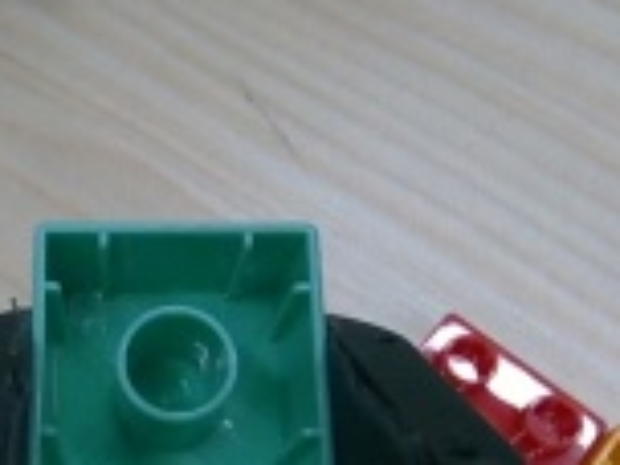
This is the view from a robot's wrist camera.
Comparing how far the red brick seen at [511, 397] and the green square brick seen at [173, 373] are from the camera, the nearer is the green square brick.
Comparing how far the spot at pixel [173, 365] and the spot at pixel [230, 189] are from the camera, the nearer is the spot at pixel [173, 365].
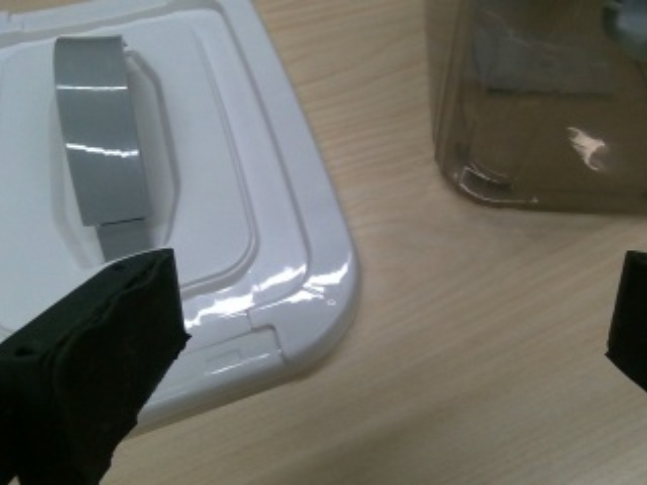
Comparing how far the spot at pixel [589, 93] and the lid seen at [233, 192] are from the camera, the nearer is the lid seen at [233, 192].
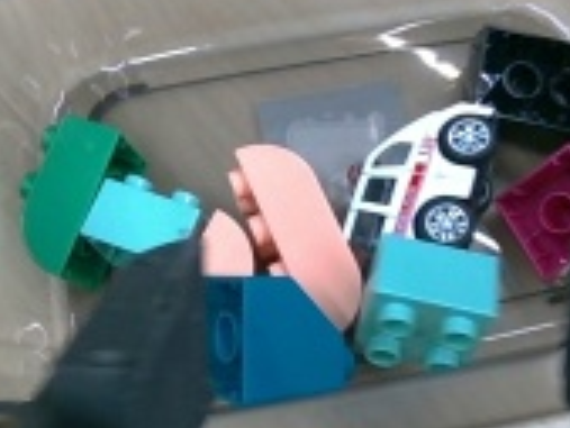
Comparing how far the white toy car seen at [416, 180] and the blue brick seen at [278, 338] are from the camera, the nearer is the blue brick.
